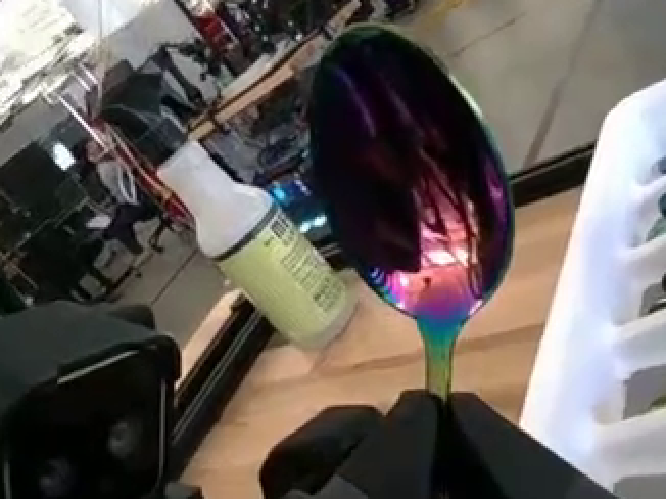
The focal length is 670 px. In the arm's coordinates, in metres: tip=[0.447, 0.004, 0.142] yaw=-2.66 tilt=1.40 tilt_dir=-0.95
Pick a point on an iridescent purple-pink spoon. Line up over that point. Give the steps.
Iridescent purple-pink spoon: at (409, 174)
Going straight down, the gripper lands: below the image
Gap right in the image ≈ 0.016 m
Gap up in the image ≈ 0.021 m
Image right, in the arm's axes = (cos(yaw), sin(yaw)) = (cos(-2.66), sin(-2.66)) = (-0.886, -0.463)
Image up, in the arm's axes = (-sin(yaw), cos(yaw)) = (0.463, -0.886)
Move = gap right · image right + gap up · image up = 0.016 · (-0.886, -0.463) + 0.021 · (0.463, -0.886) = (-0.004, -0.026) m
Goal = tip + move = (0.447, 0.004) + (-0.004, -0.026) = (0.443, -0.022) m
Length of the move = √((-0.004)² + (-0.026)²) = 0.026 m
Already lined up (within 0.02 m)? 0.026 ≥ 0.02, so no
